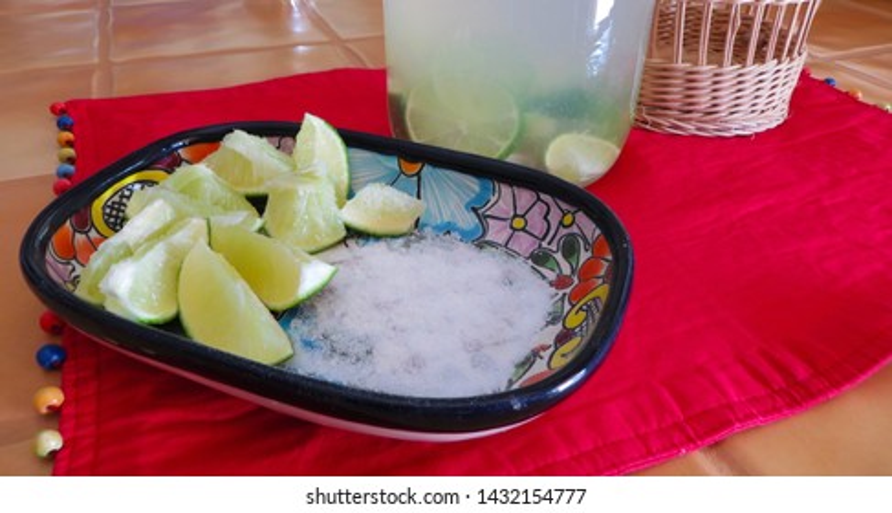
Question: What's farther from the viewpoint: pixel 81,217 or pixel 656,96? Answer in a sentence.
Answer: When pixel 81,217 and pixel 656,96 are compared by camera distance, the farther is pixel 656,96.

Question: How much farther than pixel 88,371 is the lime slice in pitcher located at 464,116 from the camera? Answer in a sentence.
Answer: The depth of the lime slice in pitcher located at 464,116 minus the depth of pixel 88,371 comes out to 9.3 cm.

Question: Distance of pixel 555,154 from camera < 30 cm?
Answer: nope

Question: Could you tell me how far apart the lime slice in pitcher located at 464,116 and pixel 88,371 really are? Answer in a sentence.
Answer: Measured in 3D, the distance from the lime slice in pitcher located at 464,116 to pixel 88,371 is 19.4 cm.

